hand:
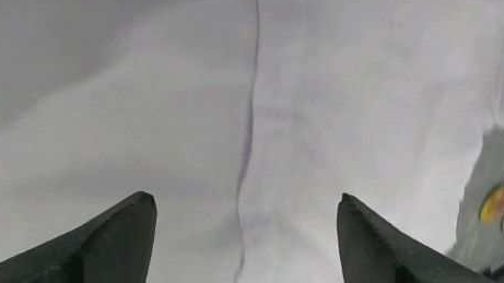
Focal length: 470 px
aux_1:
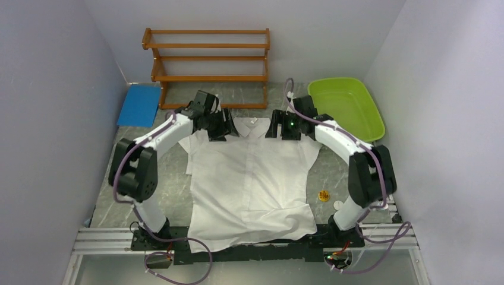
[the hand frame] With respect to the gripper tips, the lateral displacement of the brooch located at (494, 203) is 9.6 inches right.
